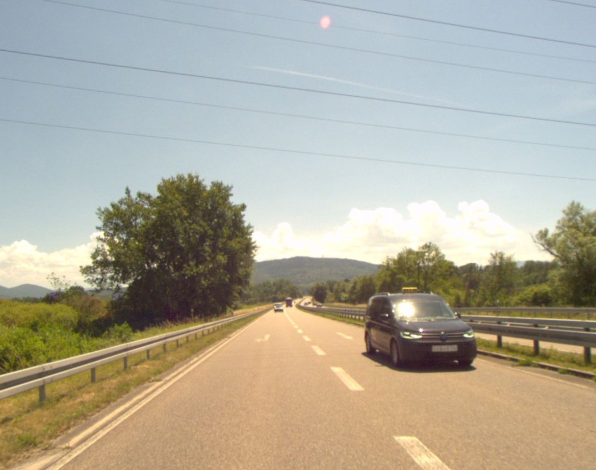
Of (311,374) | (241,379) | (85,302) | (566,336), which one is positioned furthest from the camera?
(85,302)

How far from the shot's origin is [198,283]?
173 feet

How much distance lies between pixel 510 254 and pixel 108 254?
49539mm

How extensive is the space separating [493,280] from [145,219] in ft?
146

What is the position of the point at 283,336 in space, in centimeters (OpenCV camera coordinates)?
(-80, 521, 2339)

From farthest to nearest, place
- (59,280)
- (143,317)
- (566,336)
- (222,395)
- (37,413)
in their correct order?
(59,280)
(143,317)
(566,336)
(222,395)
(37,413)

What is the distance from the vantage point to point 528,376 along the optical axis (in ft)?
32.3

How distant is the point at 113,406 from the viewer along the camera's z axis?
7.23 meters

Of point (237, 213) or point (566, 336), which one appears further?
point (237, 213)

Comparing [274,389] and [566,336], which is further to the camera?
[566,336]

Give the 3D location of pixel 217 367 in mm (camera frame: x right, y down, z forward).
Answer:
(-2201, 3564, 12039)

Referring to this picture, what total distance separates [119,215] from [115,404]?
140 feet

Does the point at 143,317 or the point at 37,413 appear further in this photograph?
the point at 143,317

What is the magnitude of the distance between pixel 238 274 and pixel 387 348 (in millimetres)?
44061

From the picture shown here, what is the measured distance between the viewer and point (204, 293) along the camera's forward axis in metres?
50.0

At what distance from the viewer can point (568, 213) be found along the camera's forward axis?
1957 inches

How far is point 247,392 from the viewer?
28.0ft

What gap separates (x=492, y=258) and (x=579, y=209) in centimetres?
1395

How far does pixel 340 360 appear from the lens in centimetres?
1319

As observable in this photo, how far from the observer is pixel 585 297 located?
1754 inches

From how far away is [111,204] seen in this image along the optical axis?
51041 millimetres

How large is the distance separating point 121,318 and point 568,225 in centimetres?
4502

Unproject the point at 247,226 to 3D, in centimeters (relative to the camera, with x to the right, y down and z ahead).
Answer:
(-604, -87, 5395)
